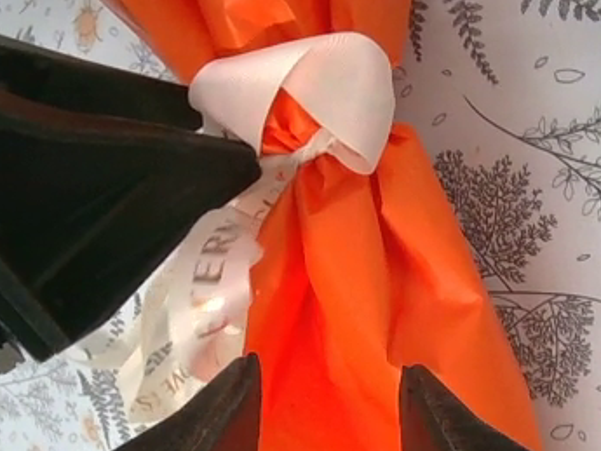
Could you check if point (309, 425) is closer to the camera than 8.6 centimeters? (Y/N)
N
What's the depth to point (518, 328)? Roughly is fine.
Depth: 22 centimeters.
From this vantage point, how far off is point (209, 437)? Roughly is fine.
10 centimeters or so.
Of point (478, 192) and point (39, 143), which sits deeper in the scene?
Point (478, 192) is the more distant one.
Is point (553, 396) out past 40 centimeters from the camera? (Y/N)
N
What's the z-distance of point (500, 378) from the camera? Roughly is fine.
Depth: 18 centimeters.
